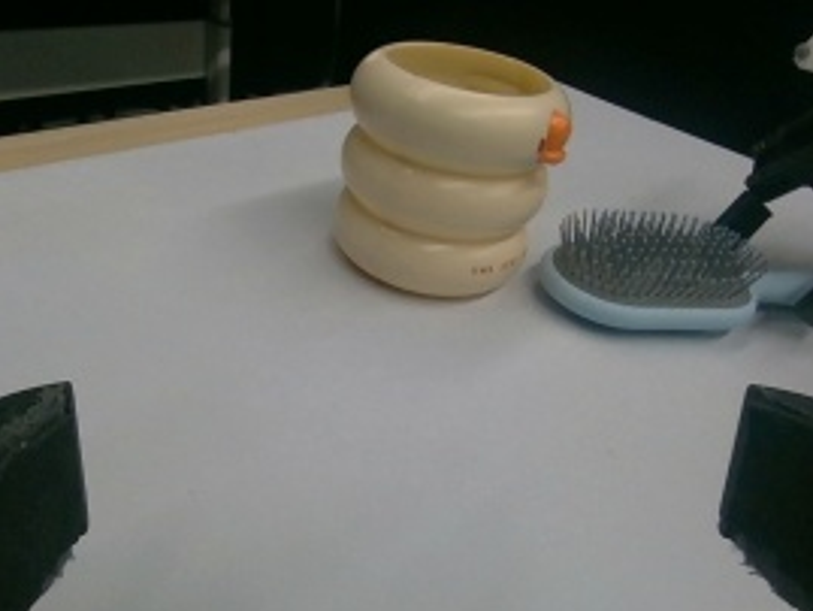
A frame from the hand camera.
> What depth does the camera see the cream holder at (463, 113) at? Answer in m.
It's 0.271 metres away.
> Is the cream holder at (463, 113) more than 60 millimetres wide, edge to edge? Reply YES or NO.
YES
